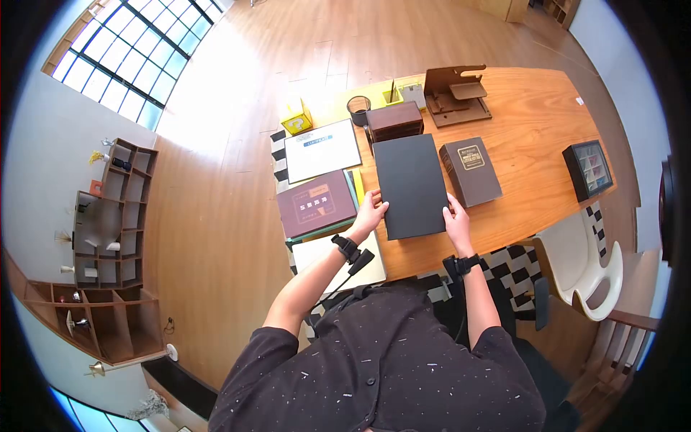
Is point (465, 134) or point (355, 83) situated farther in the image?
point (355, 83)

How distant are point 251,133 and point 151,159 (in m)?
1.871

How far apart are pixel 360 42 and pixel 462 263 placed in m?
2.201

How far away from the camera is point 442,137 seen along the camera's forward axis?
0.734 m

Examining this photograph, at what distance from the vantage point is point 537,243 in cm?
82.2

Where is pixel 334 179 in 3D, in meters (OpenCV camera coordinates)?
(-0.015, -0.099, 0.708)

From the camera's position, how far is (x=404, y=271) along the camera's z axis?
0.721 metres

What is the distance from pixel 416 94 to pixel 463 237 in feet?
1.857

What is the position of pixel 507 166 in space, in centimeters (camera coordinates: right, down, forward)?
(64.5, -16.8, 65.0)

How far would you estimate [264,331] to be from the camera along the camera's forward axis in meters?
0.316

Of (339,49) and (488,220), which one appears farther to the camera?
(339,49)

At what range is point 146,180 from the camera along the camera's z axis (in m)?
2.132

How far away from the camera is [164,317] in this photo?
166.4 cm

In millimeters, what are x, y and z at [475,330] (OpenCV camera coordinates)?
(290, 254, 354)

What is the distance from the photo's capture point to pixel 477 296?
1.225 ft

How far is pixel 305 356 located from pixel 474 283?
14.09 inches

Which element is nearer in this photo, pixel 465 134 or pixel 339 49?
pixel 465 134

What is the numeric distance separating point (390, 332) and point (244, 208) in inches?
66.00

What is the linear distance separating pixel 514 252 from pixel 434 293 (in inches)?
27.62

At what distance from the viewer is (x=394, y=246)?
2.351 feet

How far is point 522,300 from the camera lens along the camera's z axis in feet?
3.642
